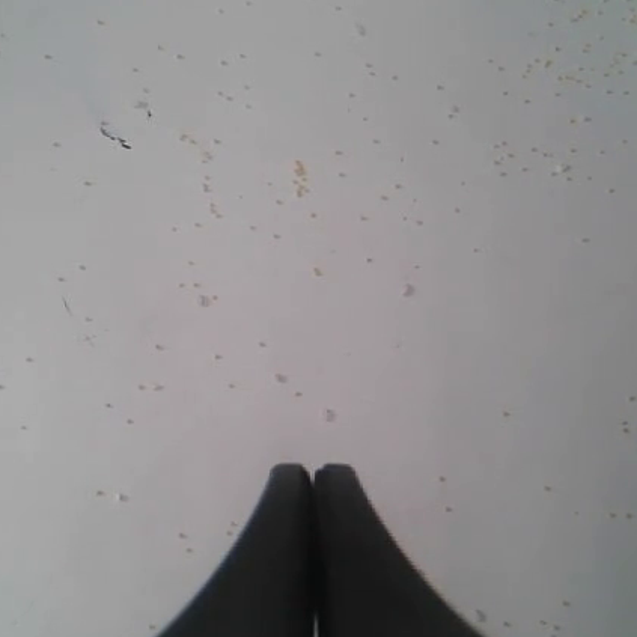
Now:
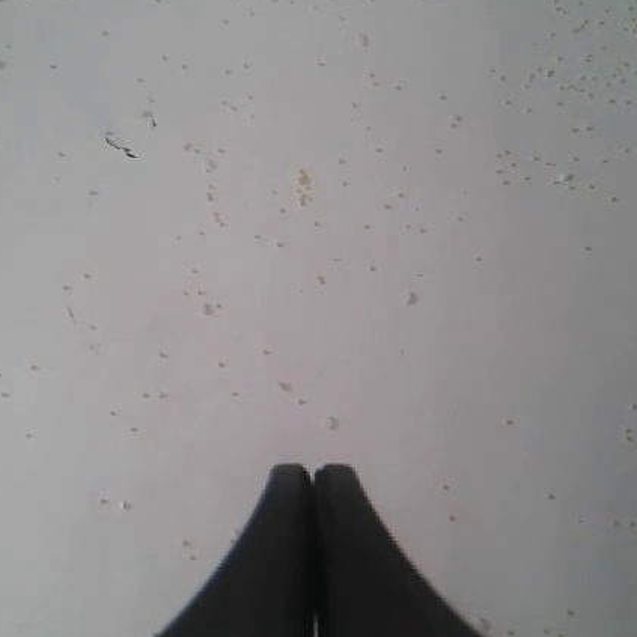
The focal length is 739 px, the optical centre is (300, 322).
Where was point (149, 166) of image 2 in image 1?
[145, 157]
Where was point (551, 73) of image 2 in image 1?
[549, 63]
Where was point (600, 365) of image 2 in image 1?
[597, 357]
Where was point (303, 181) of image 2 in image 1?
[299, 172]
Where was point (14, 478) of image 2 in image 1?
[9, 470]
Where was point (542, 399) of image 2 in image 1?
[539, 391]
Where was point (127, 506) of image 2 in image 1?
[123, 498]
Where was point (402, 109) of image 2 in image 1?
[399, 100]
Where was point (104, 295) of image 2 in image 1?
[100, 287]
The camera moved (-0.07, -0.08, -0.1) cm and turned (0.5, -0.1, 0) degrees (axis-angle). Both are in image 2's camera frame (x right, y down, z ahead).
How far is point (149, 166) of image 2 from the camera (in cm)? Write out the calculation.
In image 1: (145, 157)
Lens distortion: small
Corrected for the turn = (145, 157) rotated by (-0.5, 0.1, 0) degrees = (147, 164)
Disparity in x = 147 - 149 = -2 px, too small to triangulate
Depth by eye ~ 29.7 cm
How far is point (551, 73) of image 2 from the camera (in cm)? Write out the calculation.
In image 1: (549, 63)
Lens distortion: small
Corrected for the turn = (549, 63) rotated by (-0.5, 0.1, 0) degrees = (550, 70)
Disparity in y = 70 - 73 = -3 px, too small to triangulate
Depth by eye ~ 31.4 cm
